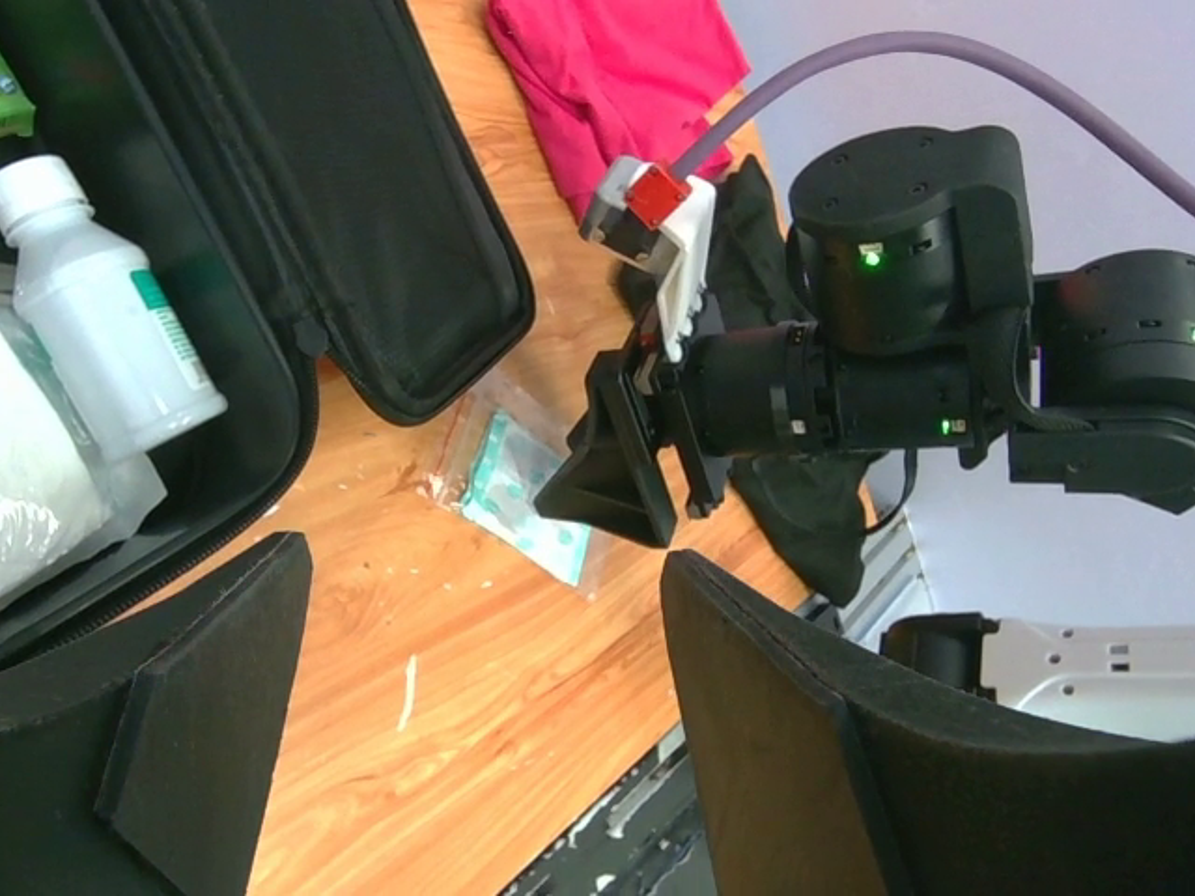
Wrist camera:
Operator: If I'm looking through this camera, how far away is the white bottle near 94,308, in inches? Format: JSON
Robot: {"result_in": 10.1}
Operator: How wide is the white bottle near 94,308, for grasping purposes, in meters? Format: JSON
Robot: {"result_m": 0.041}
